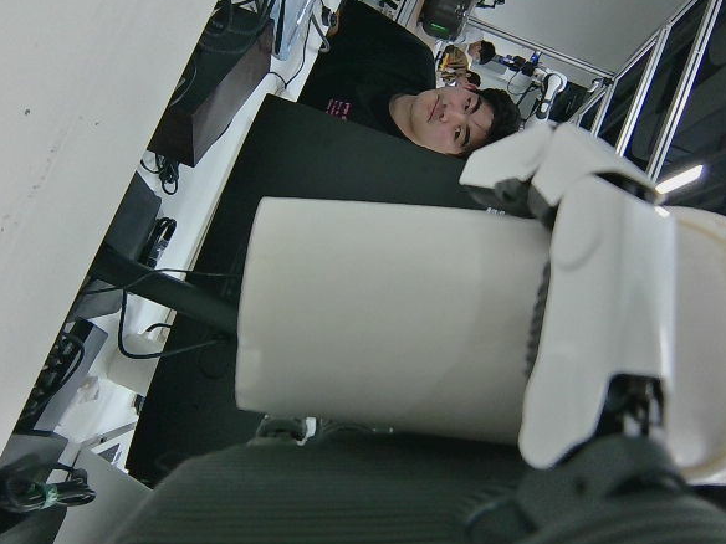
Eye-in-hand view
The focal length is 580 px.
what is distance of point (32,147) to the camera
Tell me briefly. It's about 39.0 centimetres away.
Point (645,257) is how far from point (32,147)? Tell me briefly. About 40.7 centimetres apart.
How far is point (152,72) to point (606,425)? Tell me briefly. I'd say 49.9 centimetres.
